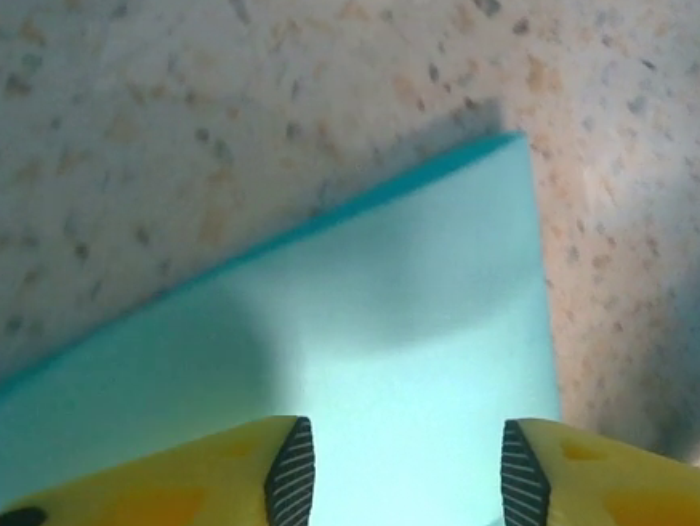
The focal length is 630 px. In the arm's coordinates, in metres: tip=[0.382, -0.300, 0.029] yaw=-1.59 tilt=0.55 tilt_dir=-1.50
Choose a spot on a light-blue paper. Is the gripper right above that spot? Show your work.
Light-blue paper: at (390, 321)
Going straight down, the gripper lands at: (359, 385)
Offset right in the image ≈ 0.006 m
Offset up in the image ≈ 0.010 m
Image right, in the arm's axes = (cos(yaw), sin(yaw)) = (cos(-1.59), sin(-1.59)) = (-0.019, -1.000)
Image up, in the arm's axes = (-sin(yaw), cos(yaw)) = (1.000, -0.019)
Move = offset right × image right + offset up × image up = 0.006 × (-0.019, -1.000) + 0.010 × (1.000, -0.019) = (0.010, -0.006) m
New position = tip + move = (0.382, -0.300) + (0.010, -0.006) = (0.392, -0.306) m
Length of the move = √(0.010² + (-0.006)²) = 0.012 m
Lined up (within 0.02 m)? 0.012 < 0.02, so yes
